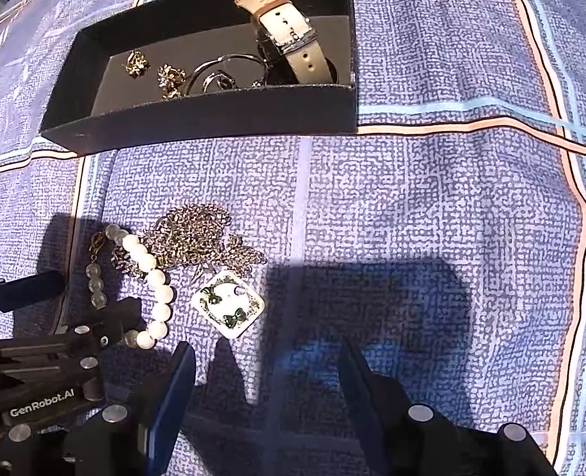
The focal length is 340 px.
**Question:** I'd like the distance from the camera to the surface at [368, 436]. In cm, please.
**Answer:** Roughly 7.4 cm from the viewpoint.

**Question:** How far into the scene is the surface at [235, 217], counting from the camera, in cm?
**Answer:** Roughly 17.3 cm.

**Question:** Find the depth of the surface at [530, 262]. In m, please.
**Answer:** 0.128 m or so.

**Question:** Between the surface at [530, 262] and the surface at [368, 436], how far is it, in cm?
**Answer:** Approximately 11.3 cm.

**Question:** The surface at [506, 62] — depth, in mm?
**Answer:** 149 mm.

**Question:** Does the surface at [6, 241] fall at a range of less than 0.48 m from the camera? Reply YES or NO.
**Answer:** YES.

